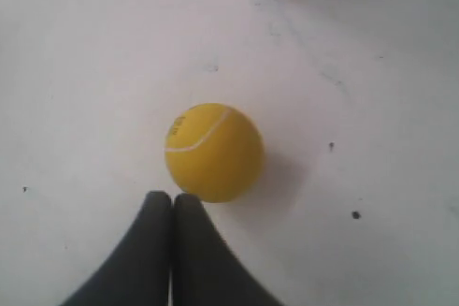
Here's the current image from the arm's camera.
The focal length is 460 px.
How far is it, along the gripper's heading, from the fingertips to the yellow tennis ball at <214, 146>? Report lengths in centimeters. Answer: 11.8 centimeters in the pointing direction.
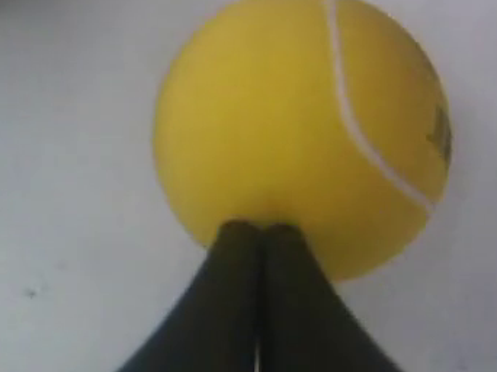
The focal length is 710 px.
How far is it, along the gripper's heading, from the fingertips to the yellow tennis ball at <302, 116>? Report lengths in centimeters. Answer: 1.8 centimeters in the pointing direction.
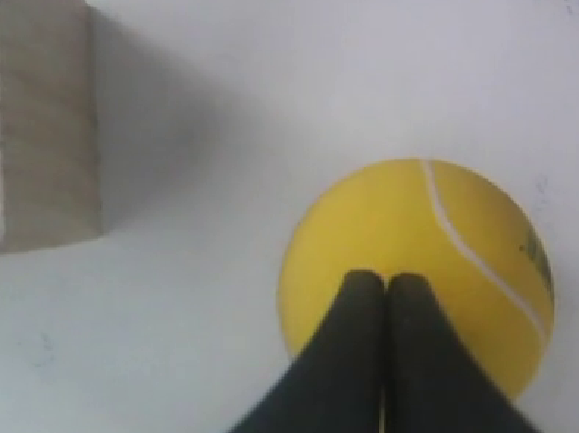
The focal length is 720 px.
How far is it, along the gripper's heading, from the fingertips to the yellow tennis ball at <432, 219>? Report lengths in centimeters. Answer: 1.0 centimeters in the pointing direction.
